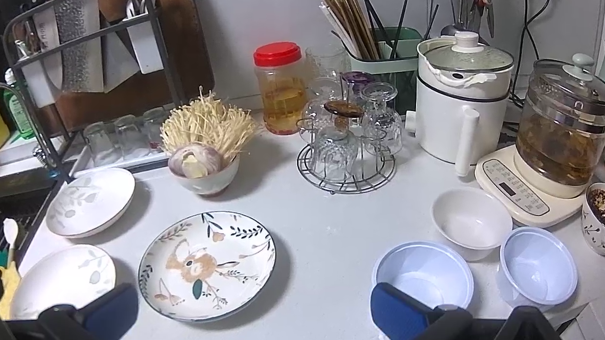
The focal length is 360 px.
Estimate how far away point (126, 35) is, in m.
0.55
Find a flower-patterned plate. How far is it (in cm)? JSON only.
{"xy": [212, 262], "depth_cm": 48.3}
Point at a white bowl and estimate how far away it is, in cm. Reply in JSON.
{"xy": [473, 222], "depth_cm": 45.8}
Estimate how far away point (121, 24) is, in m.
0.52
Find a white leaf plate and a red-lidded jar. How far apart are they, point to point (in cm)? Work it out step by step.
White leaf plate: pixel (87, 207), depth ≈ 63.7 cm
Red-lidded jar: pixel (277, 61), depth ≈ 63.9 cm
Offset in the image plane ≈ 45.1 cm
Depth offset = 63.9 − 63.7 = 0.2 cm
Total distance = √(offset in the image plane² + depth offset²) = √(45.1² + 0.2²) = 45.1 cm
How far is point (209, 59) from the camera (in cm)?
66.8
